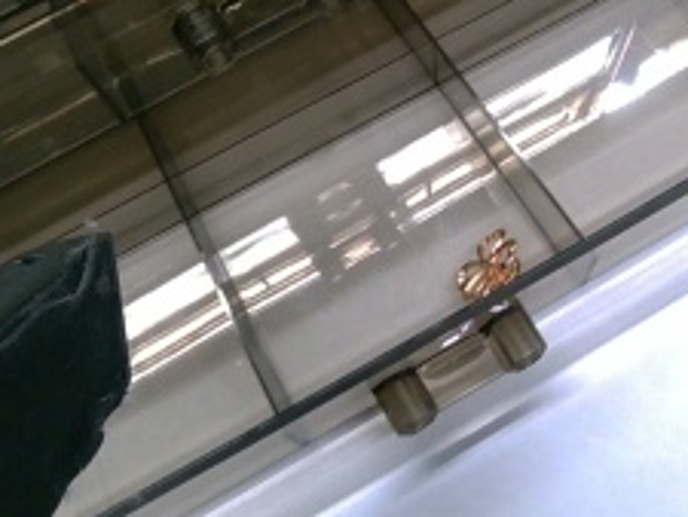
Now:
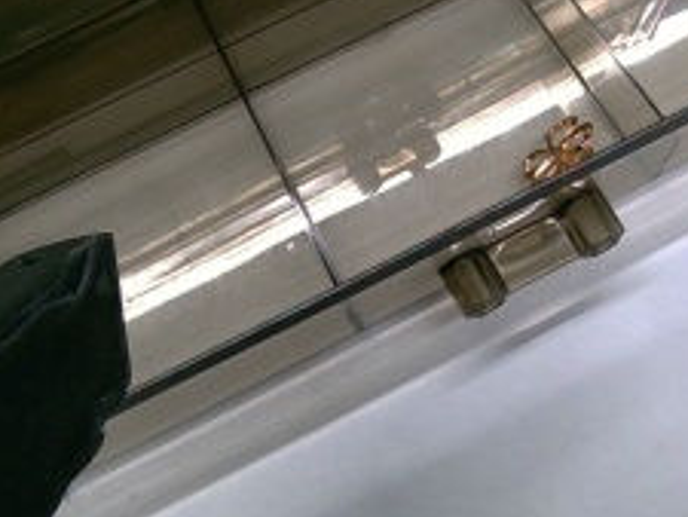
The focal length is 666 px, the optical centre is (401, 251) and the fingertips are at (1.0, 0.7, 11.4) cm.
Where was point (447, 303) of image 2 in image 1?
[381, 419]
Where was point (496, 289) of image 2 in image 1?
[426, 409]
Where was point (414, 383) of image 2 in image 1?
[357, 496]
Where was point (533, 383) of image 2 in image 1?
[472, 490]
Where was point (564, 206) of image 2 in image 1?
[488, 325]
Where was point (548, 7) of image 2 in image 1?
[477, 117]
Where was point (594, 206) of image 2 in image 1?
[517, 325]
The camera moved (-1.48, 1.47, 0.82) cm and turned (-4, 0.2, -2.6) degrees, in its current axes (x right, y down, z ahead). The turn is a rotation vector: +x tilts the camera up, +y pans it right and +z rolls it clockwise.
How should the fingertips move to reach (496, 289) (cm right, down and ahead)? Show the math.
Match in image 1: (426, 409)
Lens distortion: small
With the camera's turn undone = (426, 409) rotated by (4, -0.2, 2.6) degrees = (417, 362)
Disparity in x = 417 - 496 = -79 px
Pixels from centre = 417 - 401 = 16 px
Depth = (focal length * move right - pixels from centre * move ahead) / disparity = (666 * (-1.48) - 16 * 0.82) / (-79) = (-985.68 - 13.12) / (-79) = -998.8 / (-79) = 12.6 cm
Right of the camera = (x - centre x) * depth / focal length = (496 - 401) * 12.6 / 666 = 1.8 cm
Down from the camera = (y - centre y) * depth / focal length = (289 - 251) * 12.6 / 666 = 0.7 cm
From the fingertips = (right, down, depth) - fingertips = (1.8, 0.7, 12.6) - (1.0, 0.7, 11.4) = (0.8, 0.0, 1.2) cm
Between the fingers? maybe
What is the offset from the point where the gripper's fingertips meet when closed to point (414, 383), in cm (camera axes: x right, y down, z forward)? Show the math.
Match in image 1: (357, 496)
Lens distortion: small
With the camera's turn undone = (357, 496) rotated by (4, -0.2, 2.6) degrees = (346, 442)
Disparity in x = 346 - 414 = -68 px
Pixels from centre = 346 - 401 = -55 px
Depth = (focal length * move right - pixels from centre * move ahead) / disparity = (666 * (-1.48) - (-55) * 0.82) / (-68) = (-985.68 - (-45.1)) / (-68) = -940.58 / (-68) = 13.8 cm
Right of the camera = (x - centre x) * depth / focal length = (414 - 401) * 13.8 / 666 = 0.3 cm
Down from the camera = (y - centre y) * depth / focal length = (383 - 251) * 13.8 / 666 = 2.7 cm
From the fingertips = (right, down, depth) - fingertips = (0.3, 2.7, 13.8) - (1.0, 0.7, 11.4) = (-0.7, 2.0, 2.4) cm
Between the fingers? no
